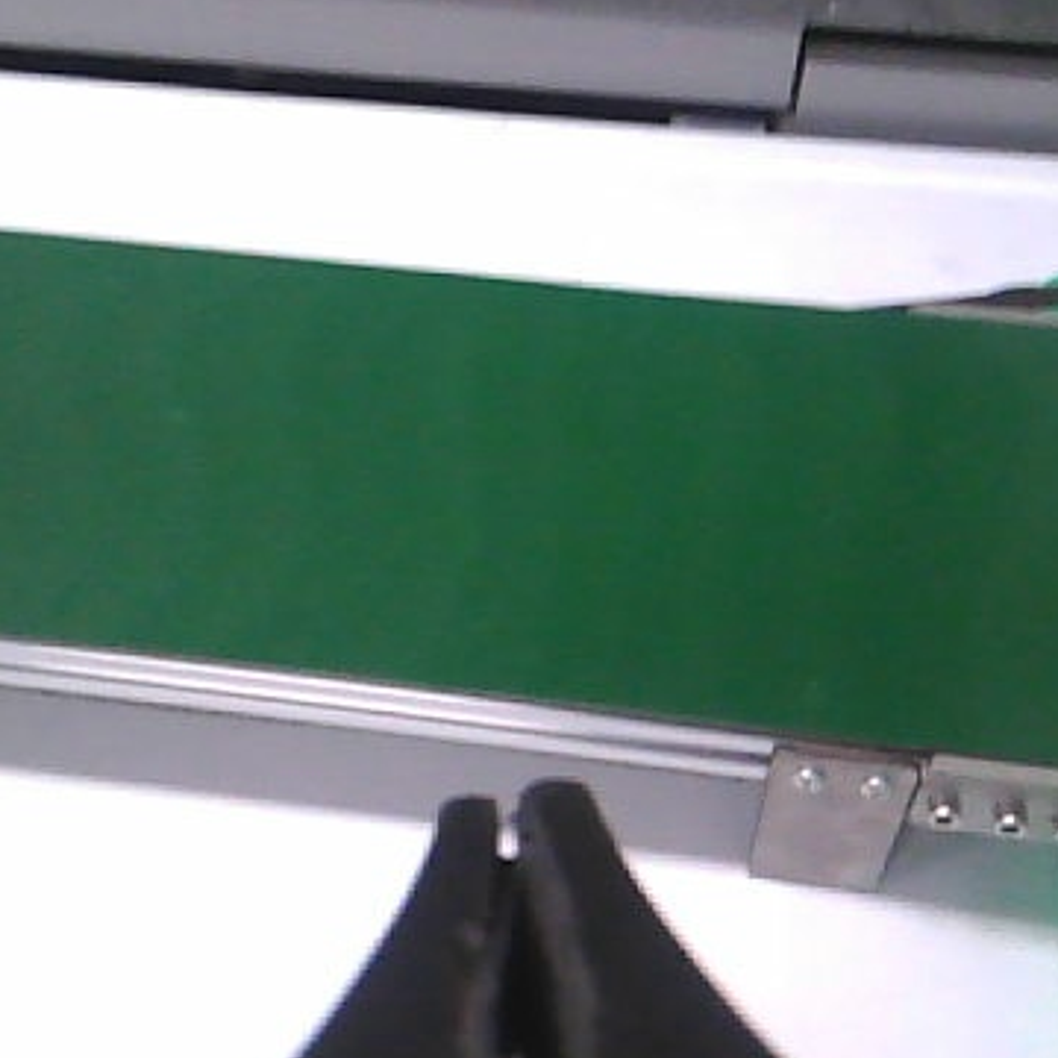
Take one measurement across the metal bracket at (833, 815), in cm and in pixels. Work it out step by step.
Physical size ≈ 3.5 cm
Edge pixels: (762, 803), (904, 827)
Apparent size = √((904 − 762)² + (827 − 803)²) = 144 px
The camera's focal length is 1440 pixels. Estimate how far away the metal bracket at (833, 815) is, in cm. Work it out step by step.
Distance = focal length × physical size ÷ apparent size = 1440 × 3.5 ÷ 144 = 35.0 cm
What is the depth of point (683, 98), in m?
0.603
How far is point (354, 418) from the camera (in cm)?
40.6
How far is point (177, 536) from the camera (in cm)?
38.1
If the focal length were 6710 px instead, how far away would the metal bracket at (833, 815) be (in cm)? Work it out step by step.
Distance = focal length × physical size ÷ apparent size = 6710 × 3.5 ÷ 144 = 163.1 cm
